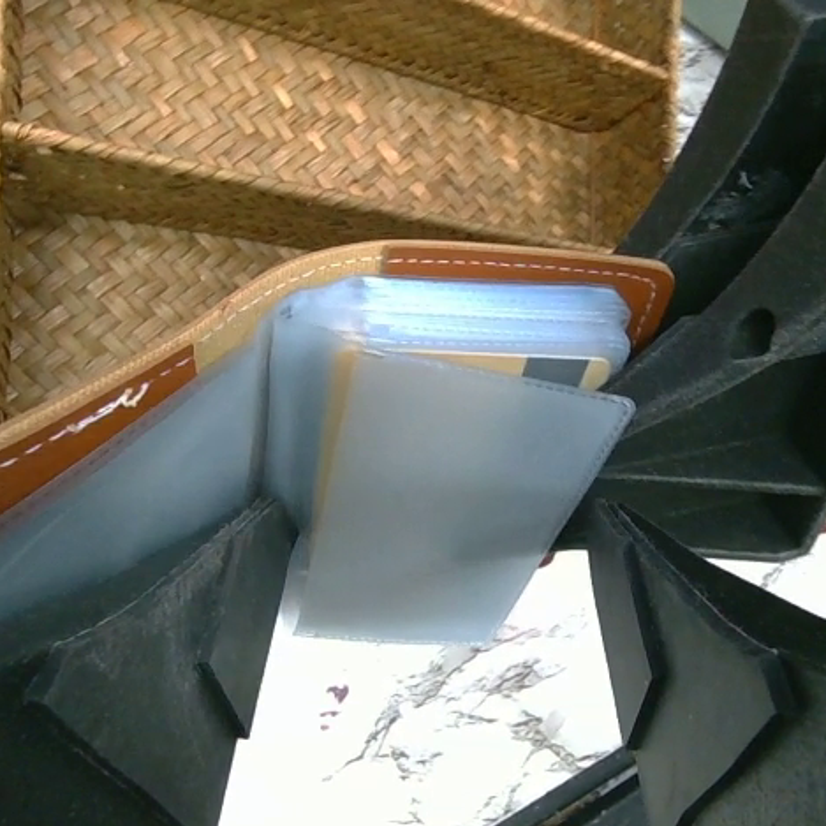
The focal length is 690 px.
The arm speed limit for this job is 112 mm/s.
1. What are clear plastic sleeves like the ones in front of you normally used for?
Holding and protecting cards
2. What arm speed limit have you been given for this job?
The arm speed limit is 112 mm/s.
3. quick check: the reddish-brown card holder located at [497, 263] left or right of the tool tip
I'm going with right.
4. How far to go forward till I'm level with the reddish-brown card holder located at [497, 263]? No need to be exact.
Approx. 25mm.
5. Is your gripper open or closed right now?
My gripper is open, with a wide gap between its fingers.
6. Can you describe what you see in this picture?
An opened brown and tan card holder with clear plastic sleeves is near black gripper fingers, with a woven divided basket behind it and a white marbled surface below.
